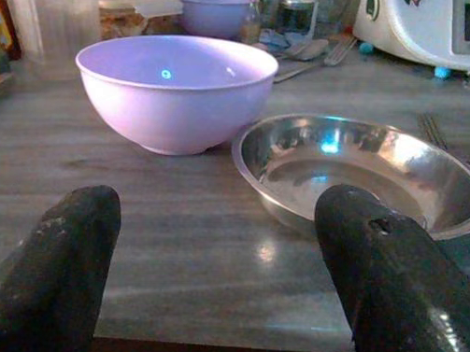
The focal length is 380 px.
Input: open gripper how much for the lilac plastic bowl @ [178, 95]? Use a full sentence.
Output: Edge to edge, the lilac plastic bowl @ [178, 95] spans 11.6 centimeters.
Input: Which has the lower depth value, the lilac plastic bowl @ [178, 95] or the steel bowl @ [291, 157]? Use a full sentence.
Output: Of the lilac plastic bowl @ [178, 95] and the steel bowl @ [291, 157], the one in front from the camera's view is the lilac plastic bowl.
